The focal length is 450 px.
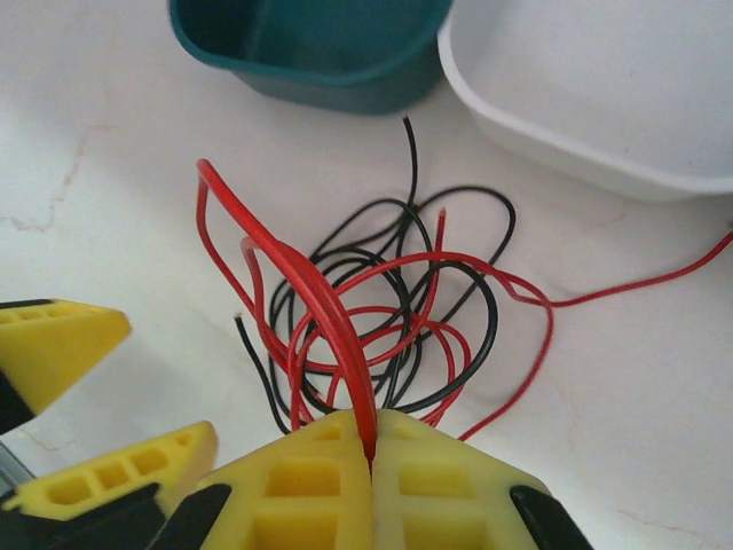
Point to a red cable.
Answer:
[336, 324]

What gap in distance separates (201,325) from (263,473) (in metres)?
0.250

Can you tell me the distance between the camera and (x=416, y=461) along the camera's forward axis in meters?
0.071

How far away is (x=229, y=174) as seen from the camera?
0.305 meters

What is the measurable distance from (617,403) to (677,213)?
10.2 centimetres

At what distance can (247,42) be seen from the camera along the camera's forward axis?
0.300 metres

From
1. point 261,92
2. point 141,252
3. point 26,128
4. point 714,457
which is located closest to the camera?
point 714,457

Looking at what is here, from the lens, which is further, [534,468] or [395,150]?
[395,150]

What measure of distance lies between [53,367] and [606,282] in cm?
28.3

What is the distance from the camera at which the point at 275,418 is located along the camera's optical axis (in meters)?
0.274

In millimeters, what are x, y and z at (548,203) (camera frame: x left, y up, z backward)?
(-101, 39, -247)

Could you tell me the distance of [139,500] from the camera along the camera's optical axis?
0.445 feet

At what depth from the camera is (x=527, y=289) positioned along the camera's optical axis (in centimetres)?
24.4

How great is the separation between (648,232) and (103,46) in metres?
0.401

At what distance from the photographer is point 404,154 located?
272mm

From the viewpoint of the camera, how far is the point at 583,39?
248 millimetres

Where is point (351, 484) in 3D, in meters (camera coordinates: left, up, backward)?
(0.002, -0.030, -0.064)

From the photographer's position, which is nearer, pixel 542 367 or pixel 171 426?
pixel 542 367
